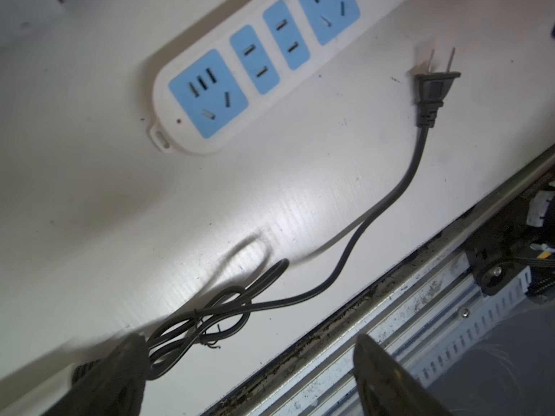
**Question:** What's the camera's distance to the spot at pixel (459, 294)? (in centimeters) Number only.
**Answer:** 27.8

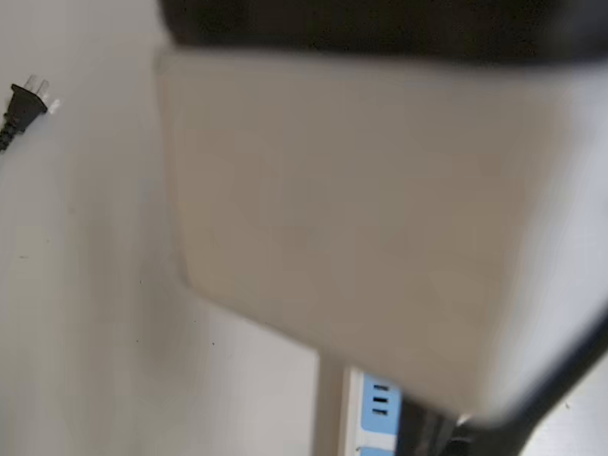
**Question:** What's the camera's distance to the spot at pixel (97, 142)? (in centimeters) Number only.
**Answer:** 37.4

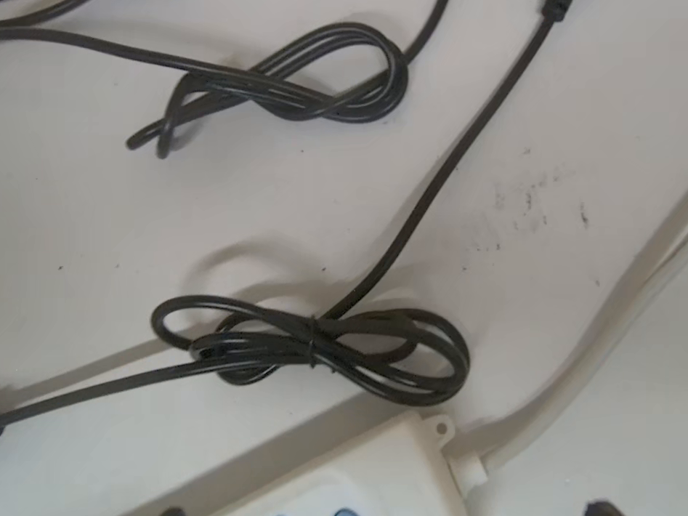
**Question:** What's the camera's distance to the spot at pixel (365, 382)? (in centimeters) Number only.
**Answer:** 18.9

